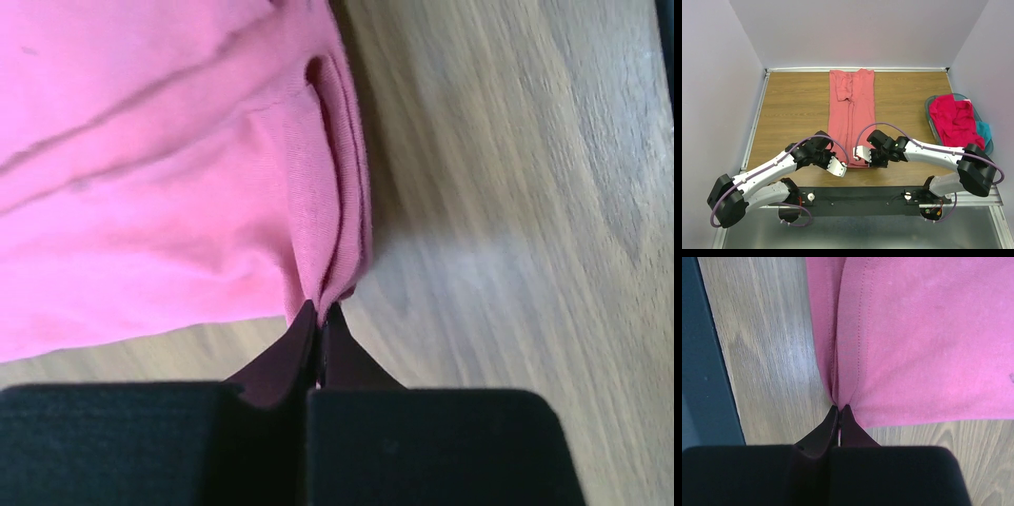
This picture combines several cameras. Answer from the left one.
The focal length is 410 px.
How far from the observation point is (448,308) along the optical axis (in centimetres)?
18.4

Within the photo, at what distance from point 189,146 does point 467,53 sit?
0.13m

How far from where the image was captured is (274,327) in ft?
0.75

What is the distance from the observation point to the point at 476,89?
141 mm

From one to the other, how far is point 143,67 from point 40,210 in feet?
0.39

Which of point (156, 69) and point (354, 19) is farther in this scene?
point (156, 69)

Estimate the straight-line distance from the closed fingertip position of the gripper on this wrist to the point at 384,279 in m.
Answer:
0.05

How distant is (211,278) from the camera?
219 mm

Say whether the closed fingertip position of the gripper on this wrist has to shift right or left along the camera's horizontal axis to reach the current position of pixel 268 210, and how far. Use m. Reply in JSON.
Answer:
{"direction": "left", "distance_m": 0.028}

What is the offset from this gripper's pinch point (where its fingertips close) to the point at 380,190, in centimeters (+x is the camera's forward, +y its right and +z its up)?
(2.1, 2.3, 4.4)

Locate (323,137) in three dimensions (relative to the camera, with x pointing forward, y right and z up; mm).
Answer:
(148, -6, 44)

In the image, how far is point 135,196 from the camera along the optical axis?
21.4cm

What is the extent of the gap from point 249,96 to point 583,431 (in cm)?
20.9

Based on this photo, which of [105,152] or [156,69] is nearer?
[156,69]

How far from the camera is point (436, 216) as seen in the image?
0.17 m

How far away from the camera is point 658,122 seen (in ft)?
0.41

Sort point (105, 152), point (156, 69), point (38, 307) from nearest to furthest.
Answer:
point (156, 69), point (105, 152), point (38, 307)

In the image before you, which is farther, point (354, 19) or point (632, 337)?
point (632, 337)

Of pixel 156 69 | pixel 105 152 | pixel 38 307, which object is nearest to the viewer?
pixel 156 69

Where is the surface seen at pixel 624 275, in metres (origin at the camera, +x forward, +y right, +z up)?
(0.150, 0.105, -0.006)

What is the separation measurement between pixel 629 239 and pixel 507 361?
7.2 centimetres

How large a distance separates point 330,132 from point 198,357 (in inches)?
7.20

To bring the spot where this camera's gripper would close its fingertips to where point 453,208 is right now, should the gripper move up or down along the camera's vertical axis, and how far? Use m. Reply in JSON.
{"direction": "up", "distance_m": 0.036}

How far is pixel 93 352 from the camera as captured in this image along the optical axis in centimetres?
31.6

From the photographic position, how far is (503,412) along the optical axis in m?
0.03

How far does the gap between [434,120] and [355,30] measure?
1.68 inches

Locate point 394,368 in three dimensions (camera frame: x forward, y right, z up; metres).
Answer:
(0.211, 0.028, -0.056)
